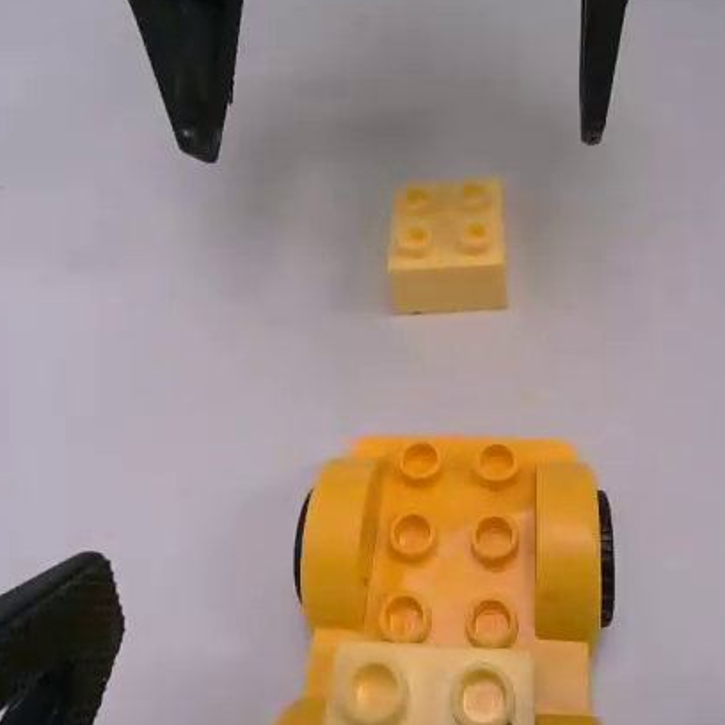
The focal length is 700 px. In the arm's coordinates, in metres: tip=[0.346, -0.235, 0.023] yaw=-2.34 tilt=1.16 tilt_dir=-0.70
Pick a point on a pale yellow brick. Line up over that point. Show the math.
Pale yellow brick: pixel (427, 708)
Going straight down, the gripper lands at: (474, 636)
Offset right in the picture ≈ -0.008 m
Offset up in the picture ≈ -0.010 m
Picture right, in the arm's axes = (cos(yaw), sin(yaw)) = (cos(-2.34), sin(-2.34)) = (-0.696, -0.718)
Picture up, in the arm's axes = (-sin(yaw), cos(yaw)) = (0.718, -0.696)
Move = offset right · picture right + offset up · picture up = -0.008 · (-0.696, -0.718) + (-0.010) · (0.718, -0.696) = (-0.002, 0.013) m
Target = tip + move = (0.346, -0.235) + (-0.002, 0.013) = (0.344, -0.222) m
Distance to move = √((-0.002)² + 0.013²) = 0.013 m
Lined up already (within 0.02 m)? 0.013 < 0.02, so yes
